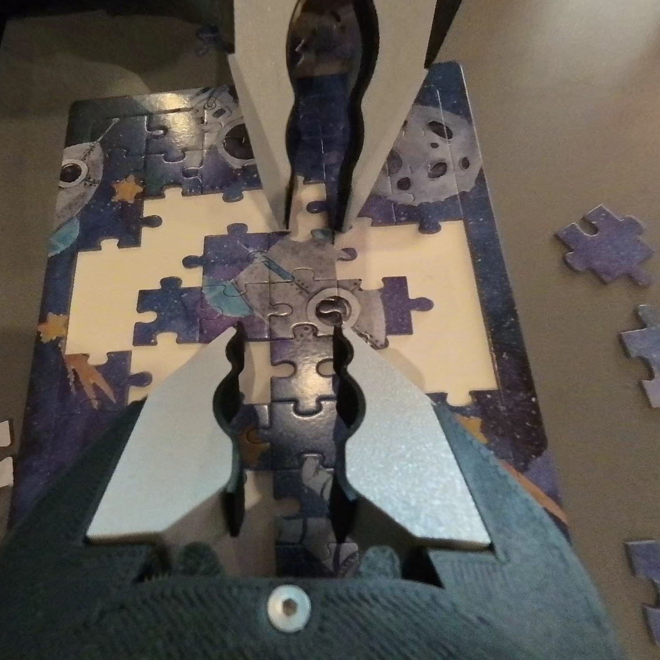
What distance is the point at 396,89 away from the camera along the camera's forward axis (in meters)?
0.146

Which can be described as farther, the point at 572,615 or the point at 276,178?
the point at 276,178

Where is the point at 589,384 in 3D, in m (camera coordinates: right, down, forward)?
(0.103, 0.023, 0.157)

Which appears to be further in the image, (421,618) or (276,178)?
(276,178)

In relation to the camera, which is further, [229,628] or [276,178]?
[276,178]

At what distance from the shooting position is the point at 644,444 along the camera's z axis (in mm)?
149

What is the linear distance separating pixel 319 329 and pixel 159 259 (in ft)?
0.280

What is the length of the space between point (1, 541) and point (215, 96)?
238 millimetres

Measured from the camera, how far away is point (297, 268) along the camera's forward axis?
170 millimetres

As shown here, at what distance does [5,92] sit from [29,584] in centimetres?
27.9

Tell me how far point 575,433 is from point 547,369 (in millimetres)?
27

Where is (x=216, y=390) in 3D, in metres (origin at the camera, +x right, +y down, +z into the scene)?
(-0.031, 0.016, 0.093)

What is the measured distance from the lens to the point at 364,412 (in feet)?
0.297

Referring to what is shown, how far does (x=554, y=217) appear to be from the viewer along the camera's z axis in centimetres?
18.5

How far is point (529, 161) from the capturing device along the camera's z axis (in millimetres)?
195

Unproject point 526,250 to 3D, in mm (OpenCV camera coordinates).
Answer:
(86, -35, 178)

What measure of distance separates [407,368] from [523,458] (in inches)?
2.18

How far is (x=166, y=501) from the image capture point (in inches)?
2.46

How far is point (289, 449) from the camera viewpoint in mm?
141

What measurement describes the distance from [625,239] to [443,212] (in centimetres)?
7.8

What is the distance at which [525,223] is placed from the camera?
18.3 centimetres
